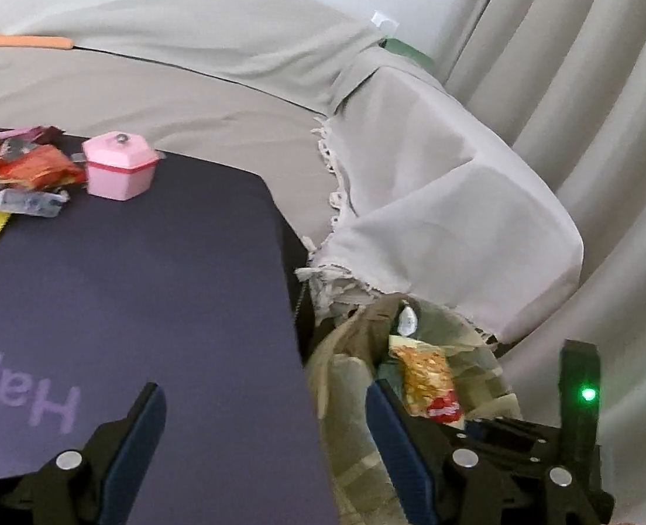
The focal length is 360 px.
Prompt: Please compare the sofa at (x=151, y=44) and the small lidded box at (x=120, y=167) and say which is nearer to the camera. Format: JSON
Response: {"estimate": "small lidded box"}

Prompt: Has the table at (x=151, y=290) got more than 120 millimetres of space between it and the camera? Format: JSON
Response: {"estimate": true}

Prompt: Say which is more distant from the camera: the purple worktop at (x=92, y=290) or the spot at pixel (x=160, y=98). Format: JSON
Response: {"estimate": "spot at pixel (x=160, y=98)"}

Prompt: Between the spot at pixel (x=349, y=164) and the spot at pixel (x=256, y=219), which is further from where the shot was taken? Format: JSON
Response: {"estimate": "spot at pixel (x=349, y=164)"}

